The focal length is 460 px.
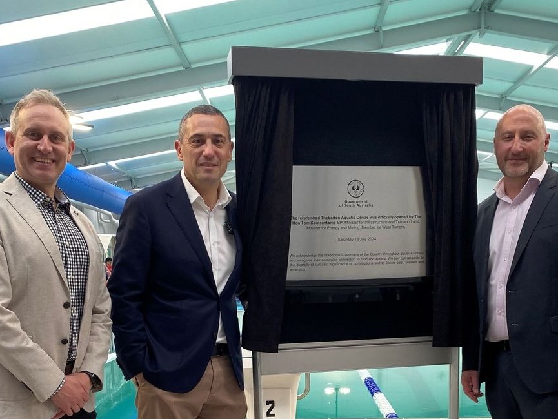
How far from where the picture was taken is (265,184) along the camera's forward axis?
5.49 feet

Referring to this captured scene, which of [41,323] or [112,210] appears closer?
[41,323]

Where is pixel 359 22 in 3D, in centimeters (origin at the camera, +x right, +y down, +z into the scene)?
(113, -260, 638)

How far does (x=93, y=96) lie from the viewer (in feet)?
21.9

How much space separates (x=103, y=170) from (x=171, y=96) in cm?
533

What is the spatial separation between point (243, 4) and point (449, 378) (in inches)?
182

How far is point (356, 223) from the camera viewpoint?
177 centimetres

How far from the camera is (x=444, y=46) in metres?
8.09

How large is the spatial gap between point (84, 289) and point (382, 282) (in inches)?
41.6

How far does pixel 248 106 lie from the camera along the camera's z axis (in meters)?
1.66

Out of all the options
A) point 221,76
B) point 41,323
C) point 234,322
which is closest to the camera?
point 41,323

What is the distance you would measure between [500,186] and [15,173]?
1.79m

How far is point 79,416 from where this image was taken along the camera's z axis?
1.52 m

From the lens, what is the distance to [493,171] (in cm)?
1708

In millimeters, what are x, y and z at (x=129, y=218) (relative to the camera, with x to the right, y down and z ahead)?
(-500, 30, 1581)

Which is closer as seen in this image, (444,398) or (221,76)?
(444,398)

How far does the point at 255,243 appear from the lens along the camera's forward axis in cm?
166

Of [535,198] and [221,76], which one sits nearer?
[535,198]

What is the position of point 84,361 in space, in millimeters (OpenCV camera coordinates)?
(-622, 487, 1515)

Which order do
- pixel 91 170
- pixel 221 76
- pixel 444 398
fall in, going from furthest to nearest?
pixel 91 170 → pixel 221 76 → pixel 444 398

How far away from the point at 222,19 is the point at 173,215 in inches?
174

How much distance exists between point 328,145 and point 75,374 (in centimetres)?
117

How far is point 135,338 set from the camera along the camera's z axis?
151cm
